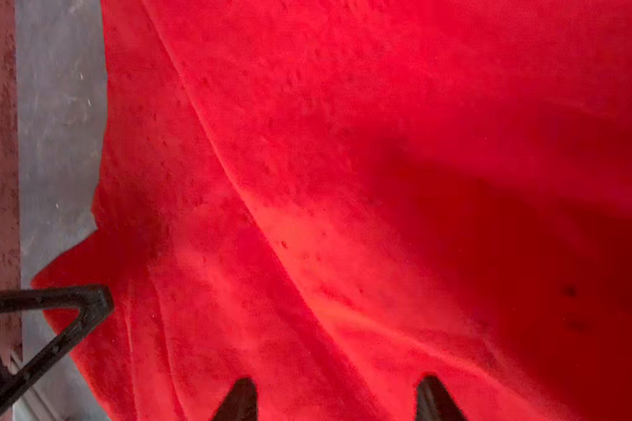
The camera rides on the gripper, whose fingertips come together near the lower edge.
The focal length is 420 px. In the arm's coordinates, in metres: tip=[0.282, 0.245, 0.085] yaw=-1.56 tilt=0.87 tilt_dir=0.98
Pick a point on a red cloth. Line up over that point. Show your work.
Red cloth: at (523, 105)
Where the gripper would land: (430, 336)
Offset right in the picture ≈ 0.024 m
Offset up in the picture ≈ 0.064 m
Picture right, in the arm's axes = (cos(yaw), sin(yaw)) = (cos(-1.56), sin(-1.56)) = (0.011, -1.000)
Picture up, in the arm's axes = (-sin(yaw), cos(yaw)) = (1.000, 0.011)
Move = offset right · picture right + offset up · picture up = 0.024 · (0.011, -1.000) + 0.064 · (1.000, 0.011) = (0.064, -0.023) m
Target = tip + move = (0.282, 0.245) + (0.064, -0.023) = (0.346, 0.222) m
Length of the move = √(0.064² + (-0.023)²) = 0.068 m
Already lined up (within 0.02 m)? 0.068 ≥ 0.02, so no
